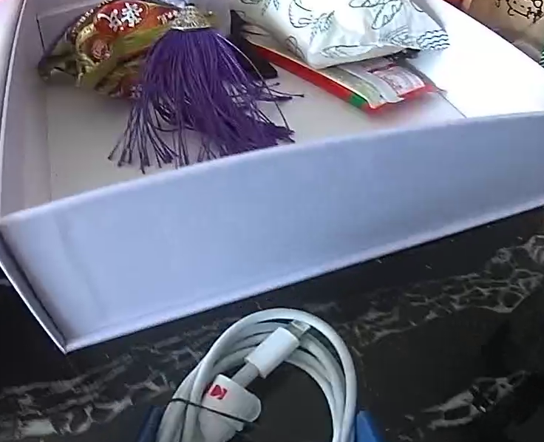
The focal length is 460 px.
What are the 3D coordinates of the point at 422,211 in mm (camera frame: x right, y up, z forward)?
(55, 4, 160)

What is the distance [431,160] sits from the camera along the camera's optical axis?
5.46 inches

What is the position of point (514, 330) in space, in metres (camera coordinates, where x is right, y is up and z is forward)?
(0.091, -0.037, 0.148)

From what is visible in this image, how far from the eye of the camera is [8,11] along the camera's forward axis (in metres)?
0.192

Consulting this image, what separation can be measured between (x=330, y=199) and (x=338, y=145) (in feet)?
0.066

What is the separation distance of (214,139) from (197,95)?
21 mm

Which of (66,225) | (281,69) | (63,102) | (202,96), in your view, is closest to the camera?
(66,225)

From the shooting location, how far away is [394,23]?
0.709 feet

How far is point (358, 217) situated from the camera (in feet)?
0.479

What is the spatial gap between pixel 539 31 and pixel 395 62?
0.127 m

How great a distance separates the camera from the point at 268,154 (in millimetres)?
112

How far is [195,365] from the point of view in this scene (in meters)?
0.133

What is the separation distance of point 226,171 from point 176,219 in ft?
0.060

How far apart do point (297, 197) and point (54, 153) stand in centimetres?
13.0

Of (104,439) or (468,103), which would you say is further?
(468,103)

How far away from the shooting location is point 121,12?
0.192 meters

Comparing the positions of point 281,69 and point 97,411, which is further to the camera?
point 281,69

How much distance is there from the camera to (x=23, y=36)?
185 millimetres

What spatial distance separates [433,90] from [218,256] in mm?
181

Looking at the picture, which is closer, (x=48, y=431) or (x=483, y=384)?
(x=48, y=431)

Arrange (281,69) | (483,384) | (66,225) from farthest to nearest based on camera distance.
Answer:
(281,69) → (483,384) → (66,225)

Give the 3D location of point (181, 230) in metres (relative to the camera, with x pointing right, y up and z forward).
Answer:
(-0.024, -0.002, 0.118)

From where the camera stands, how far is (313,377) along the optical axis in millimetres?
133
